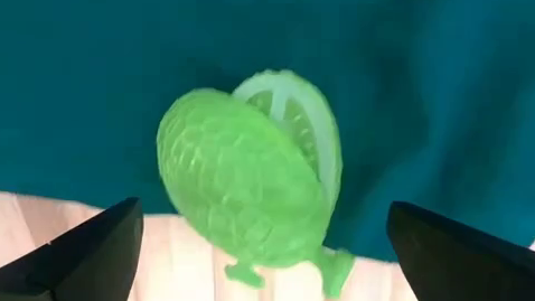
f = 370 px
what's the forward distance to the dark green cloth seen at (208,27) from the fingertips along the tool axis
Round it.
4cm along the approach axis.
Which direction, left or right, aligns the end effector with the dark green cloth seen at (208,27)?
Looks like left.
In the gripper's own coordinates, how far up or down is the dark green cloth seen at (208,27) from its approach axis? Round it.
Move the gripper 5cm up.
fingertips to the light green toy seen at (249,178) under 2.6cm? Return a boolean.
true
